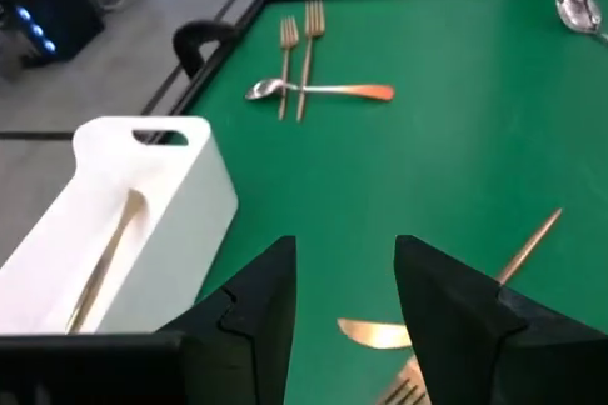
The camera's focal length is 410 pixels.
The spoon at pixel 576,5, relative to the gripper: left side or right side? right
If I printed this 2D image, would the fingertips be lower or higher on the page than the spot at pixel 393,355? higher
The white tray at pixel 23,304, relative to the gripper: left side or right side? left
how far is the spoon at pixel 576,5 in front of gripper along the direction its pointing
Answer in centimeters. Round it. 34 centimeters
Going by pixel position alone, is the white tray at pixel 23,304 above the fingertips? no
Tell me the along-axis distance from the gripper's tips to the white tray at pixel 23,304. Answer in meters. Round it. 0.15 meters
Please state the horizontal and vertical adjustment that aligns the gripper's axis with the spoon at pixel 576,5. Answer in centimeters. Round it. right: 25 centimeters, up: 9 centimeters
